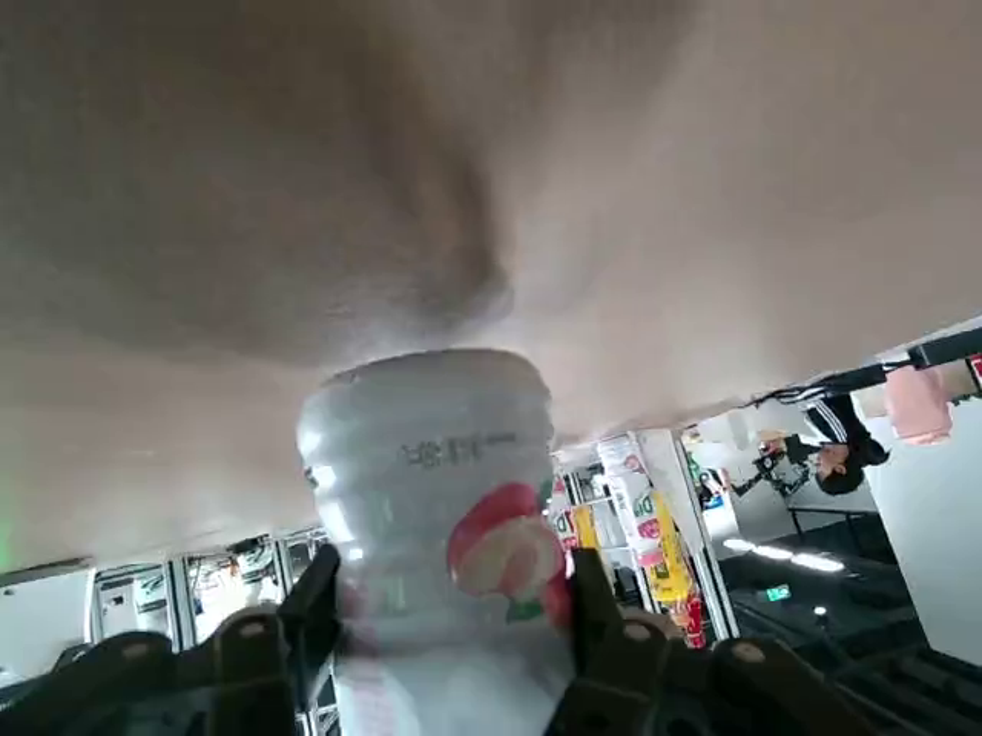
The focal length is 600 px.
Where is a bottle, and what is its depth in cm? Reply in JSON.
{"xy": [424, 445], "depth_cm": 11.3}
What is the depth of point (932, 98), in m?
0.10
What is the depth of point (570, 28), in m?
0.06
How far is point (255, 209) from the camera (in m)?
0.08
